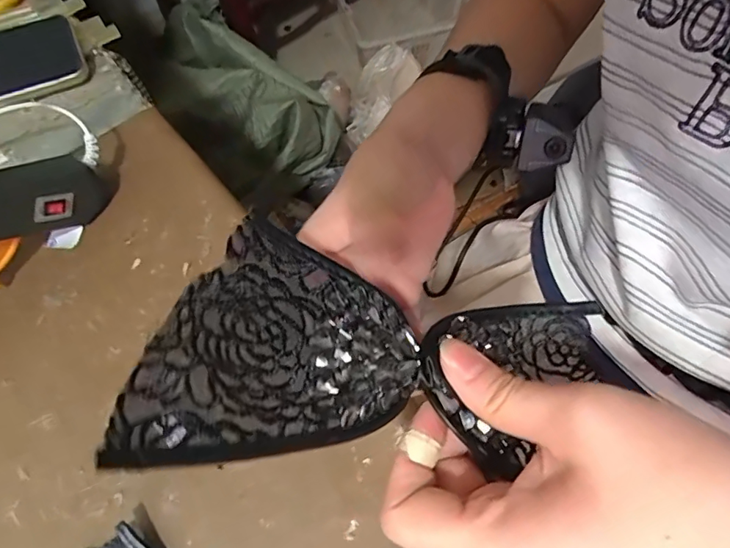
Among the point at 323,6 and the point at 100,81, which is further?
the point at 323,6

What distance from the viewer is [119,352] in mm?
305

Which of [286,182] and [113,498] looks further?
[286,182]

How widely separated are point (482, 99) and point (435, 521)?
22.8cm

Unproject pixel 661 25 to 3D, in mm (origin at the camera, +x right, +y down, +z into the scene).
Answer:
(146, -122, 239)

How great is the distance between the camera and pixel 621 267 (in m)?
0.32

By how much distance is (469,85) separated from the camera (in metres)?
0.28

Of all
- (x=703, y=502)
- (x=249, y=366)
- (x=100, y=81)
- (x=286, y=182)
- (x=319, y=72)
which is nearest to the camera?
(x=703, y=502)

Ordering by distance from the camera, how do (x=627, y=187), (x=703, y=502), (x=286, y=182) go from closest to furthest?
(x=703, y=502)
(x=627, y=187)
(x=286, y=182)

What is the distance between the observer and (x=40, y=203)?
1.037 ft

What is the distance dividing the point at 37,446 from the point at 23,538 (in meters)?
0.05

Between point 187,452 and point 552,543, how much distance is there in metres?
0.11

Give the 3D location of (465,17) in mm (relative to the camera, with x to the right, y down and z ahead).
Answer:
(72, -184, 349)

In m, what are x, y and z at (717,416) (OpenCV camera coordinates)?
(0.228, 0.092, 0.315)

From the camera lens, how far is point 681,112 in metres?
0.24

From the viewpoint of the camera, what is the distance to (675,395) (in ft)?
1.08

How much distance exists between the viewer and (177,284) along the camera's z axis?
33.6 cm

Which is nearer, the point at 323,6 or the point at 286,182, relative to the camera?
the point at 286,182

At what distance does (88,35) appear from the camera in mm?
455

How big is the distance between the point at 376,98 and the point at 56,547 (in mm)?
1137

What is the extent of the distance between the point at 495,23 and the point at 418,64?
3.495 feet

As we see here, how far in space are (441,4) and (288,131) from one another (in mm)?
787

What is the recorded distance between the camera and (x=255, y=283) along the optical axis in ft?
0.60
